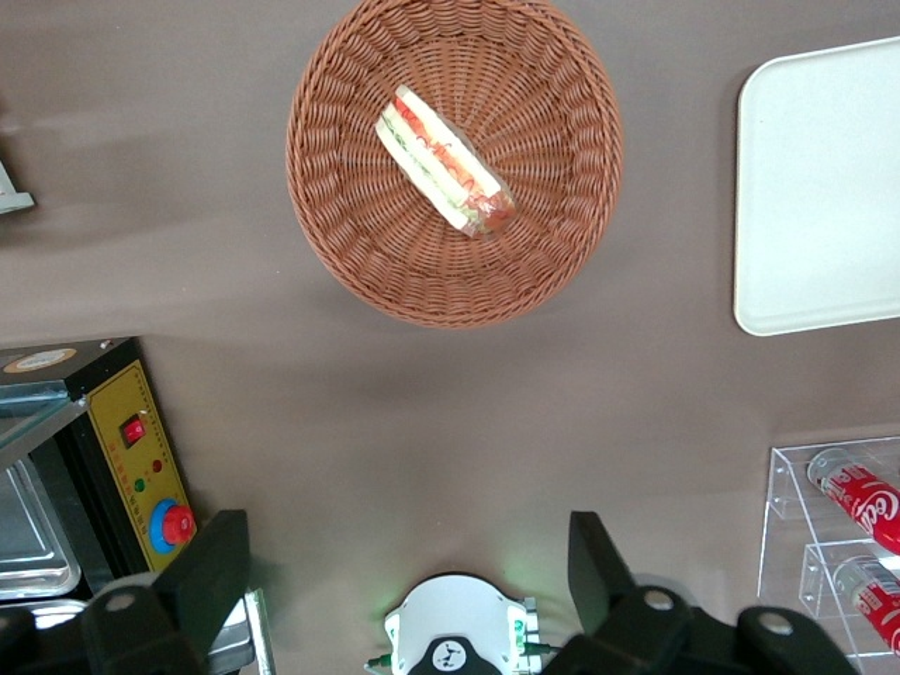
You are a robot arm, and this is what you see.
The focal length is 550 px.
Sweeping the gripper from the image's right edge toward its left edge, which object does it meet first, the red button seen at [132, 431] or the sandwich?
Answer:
the sandwich
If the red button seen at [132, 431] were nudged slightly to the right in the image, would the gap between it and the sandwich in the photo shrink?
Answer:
yes
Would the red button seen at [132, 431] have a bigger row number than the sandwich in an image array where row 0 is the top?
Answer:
yes
